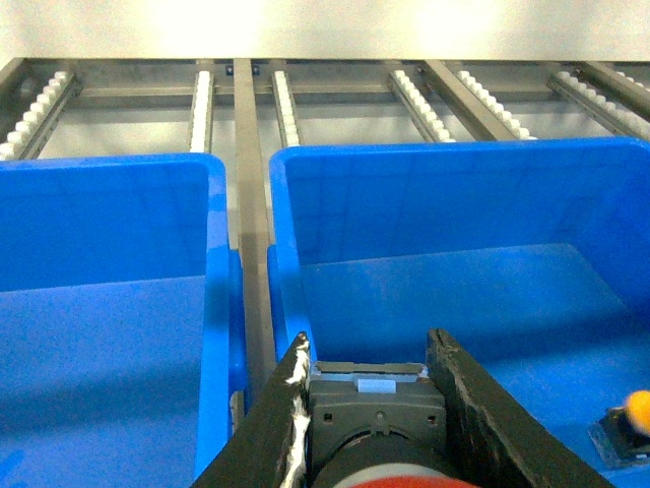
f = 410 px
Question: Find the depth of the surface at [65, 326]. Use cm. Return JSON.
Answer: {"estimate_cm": 42.2}

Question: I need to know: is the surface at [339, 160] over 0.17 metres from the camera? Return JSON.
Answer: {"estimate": true}

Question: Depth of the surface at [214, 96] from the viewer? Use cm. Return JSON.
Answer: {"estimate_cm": 94.3}

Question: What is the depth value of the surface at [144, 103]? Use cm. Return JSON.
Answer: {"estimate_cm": 94.9}

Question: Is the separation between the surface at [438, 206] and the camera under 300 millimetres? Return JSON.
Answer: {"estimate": false}

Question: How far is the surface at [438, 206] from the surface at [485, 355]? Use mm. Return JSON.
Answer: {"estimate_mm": 172}

